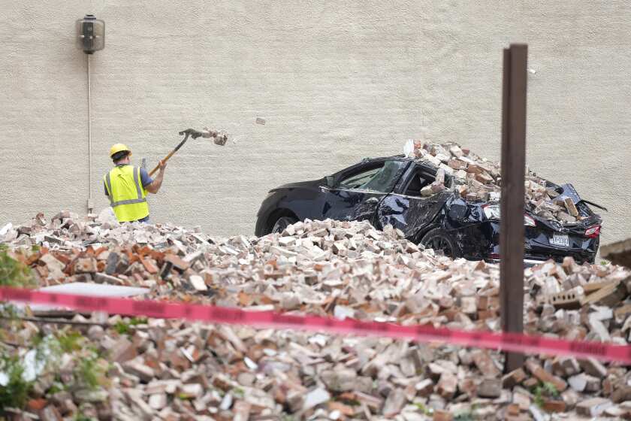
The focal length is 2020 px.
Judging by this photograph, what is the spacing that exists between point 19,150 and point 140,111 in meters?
2.26

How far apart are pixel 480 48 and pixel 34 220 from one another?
13.4 meters

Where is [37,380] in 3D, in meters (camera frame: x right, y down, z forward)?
(-1.59, 0.97, 11.58)

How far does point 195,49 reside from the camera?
36.6m

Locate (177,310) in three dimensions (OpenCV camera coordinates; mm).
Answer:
(-806, 586, 11836)

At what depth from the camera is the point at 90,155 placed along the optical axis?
36437 mm

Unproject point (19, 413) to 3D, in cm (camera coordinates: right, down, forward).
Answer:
(-165, 113, 1130)

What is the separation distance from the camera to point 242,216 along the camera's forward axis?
36656 millimetres

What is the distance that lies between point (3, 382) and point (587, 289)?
183 inches

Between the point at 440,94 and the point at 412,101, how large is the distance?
524 mm

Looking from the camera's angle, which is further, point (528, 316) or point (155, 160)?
point (155, 160)

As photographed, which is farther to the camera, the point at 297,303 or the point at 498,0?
the point at 498,0

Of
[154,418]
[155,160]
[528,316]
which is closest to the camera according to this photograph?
[154,418]

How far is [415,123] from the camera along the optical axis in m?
36.9

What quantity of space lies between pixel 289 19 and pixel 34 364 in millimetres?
25497

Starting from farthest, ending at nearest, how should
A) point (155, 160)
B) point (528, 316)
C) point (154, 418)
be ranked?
1. point (155, 160)
2. point (528, 316)
3. point (154, 418)

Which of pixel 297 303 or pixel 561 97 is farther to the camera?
pixel 561 97

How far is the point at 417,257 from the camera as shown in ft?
71.4

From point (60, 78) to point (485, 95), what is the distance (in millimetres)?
7721

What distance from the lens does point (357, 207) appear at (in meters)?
25.8

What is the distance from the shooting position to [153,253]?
1636 centimetres

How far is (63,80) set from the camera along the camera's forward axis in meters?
36.5

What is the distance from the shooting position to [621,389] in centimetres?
1221
